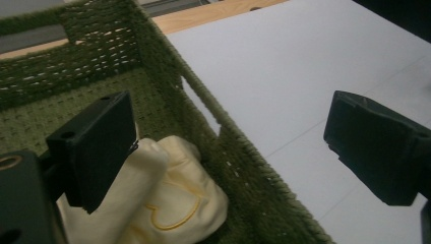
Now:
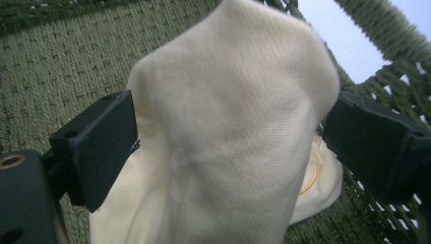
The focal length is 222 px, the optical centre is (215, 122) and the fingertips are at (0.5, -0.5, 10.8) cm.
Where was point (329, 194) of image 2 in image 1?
[211, 221]
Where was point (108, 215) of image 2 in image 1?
out of view
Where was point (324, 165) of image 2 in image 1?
[208, 198]
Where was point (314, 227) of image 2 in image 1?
out of view
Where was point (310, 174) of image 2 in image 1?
[189, 208]
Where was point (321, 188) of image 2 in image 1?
[202, 216]
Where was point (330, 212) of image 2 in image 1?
[230, 238]
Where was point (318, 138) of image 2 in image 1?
[205, 179]
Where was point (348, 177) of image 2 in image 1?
[239, 206]
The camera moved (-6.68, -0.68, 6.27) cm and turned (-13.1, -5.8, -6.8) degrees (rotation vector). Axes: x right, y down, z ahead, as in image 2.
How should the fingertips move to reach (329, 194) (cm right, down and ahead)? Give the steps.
Match in image 1: (211, 221)
Lens distortion: small
Without the rotation = (211, 221) rotated by (13.1, 5.8, 6.8) degrees = (225, 165)
Shift in x = 225 - 329 = -104 px
Pixels from centre = 225 - 215 = 10 px
Depth = (focal length * move right - pixels from centre * move ahead) / shift = (222 * (-6.68) - 10 * 6.27) / (-104) = (-1482.96 - 62.7) / (-104) = -1545.66 / (-104) = 14.9 cm
Right of the camera = (x - centre x) * depth / focal length = (329 - 215) * 14.9 / 222 = 7.7 cm
Down from the camera = (y - centre y) * depth / focal length = (194 - 122) * 14.9 / 222 = 4.8 cm
From the fingertips = (right, down, depth) - fingertips = (7.7, 4.8, 14.9) - (0.5, -0.5, 10.8) = (7.2, 5.3, 4.1) cm
Between the fingers? no
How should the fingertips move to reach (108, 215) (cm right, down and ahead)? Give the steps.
Match in image 1: out of view, so can't triangulate
Depth by eye: about 14.6 cm
Right of the camera = (x - centre x) * depth / focal length = (108 - 215) * 14.6 / 222 = -7.0 cm
Down from the camera = (y - centre y) * depth / focal length = (215 - 122) * 14.6 / 222 = 6.1 cm
From the fingertips = (right, down, depth) - fingertips = (-7.0, 6.1, 14.6) - (0.5, -0.5, 10.8) = (-7.5, 6.6, 3.8) cm
Between the fingers? no
